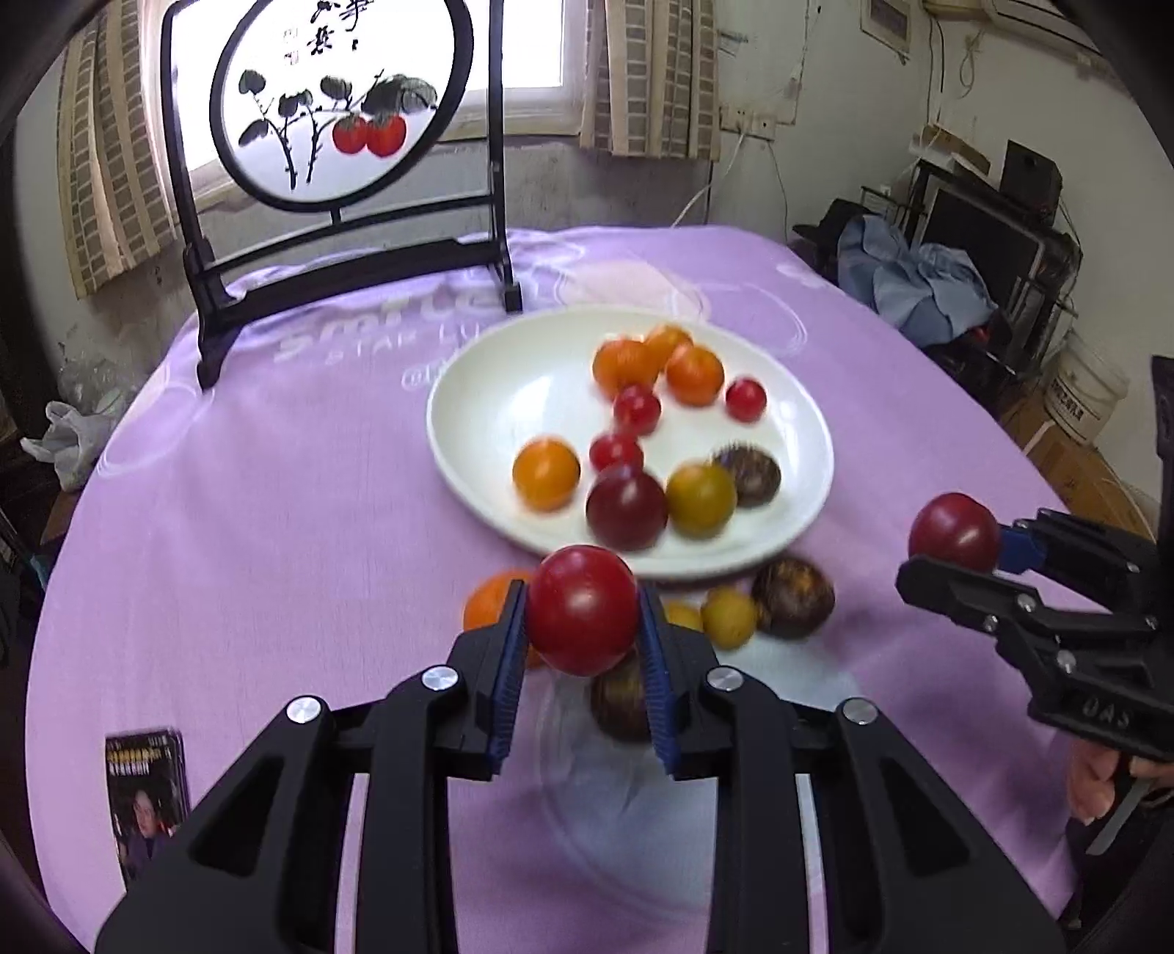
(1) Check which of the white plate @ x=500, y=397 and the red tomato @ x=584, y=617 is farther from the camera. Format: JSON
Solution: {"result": "white plate"}
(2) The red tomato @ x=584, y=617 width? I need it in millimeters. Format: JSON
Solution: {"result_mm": 27}
